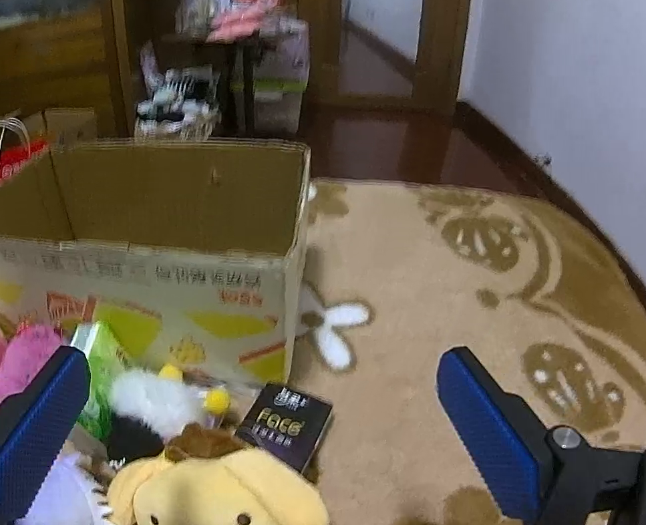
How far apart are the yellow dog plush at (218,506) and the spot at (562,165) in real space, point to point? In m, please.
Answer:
1.57 m
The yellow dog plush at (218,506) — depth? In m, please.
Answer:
0.16 m
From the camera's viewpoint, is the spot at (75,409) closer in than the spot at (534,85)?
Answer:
Yes
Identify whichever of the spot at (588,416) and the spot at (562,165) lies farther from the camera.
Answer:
The spot at (562,165)
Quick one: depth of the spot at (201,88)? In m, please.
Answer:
1.34 m
